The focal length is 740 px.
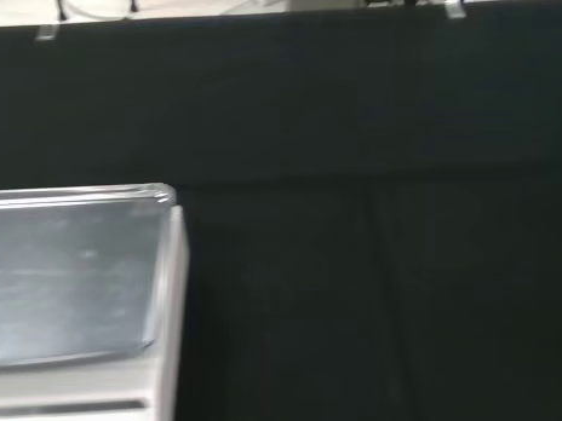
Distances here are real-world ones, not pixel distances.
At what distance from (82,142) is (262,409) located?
366mm

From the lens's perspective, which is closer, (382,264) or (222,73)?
(382,264)

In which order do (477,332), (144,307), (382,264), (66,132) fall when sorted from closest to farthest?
(144,307) < (477,332) < (382,264) < (66,132)

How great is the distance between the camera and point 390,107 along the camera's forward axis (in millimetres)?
776

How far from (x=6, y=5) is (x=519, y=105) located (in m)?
2.364

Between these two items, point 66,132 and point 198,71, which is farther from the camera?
point 198,71

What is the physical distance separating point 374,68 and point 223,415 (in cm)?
48.0

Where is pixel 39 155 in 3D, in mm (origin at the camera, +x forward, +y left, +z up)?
(721, 233, 53)

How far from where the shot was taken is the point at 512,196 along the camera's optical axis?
0.660 metres

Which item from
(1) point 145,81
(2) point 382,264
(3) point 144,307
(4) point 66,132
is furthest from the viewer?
(1) point 145,81

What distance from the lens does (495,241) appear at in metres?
0.616

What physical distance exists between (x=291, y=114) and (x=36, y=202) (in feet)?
0.999

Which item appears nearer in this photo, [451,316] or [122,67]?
[451,316]

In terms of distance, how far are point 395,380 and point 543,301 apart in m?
0.140

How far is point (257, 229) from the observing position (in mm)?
633

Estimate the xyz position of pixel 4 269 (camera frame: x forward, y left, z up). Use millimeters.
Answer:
(502, 187, -40)

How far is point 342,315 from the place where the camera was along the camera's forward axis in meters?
0.555

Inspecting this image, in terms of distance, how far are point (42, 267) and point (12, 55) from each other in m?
0.455

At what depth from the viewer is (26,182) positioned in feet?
2.263

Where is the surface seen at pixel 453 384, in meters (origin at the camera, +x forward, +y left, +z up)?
(0.506, -0.119, -0.120)

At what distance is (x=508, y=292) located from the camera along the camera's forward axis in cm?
57.2

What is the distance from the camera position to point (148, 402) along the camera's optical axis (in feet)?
1.427

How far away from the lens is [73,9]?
8.665 ft
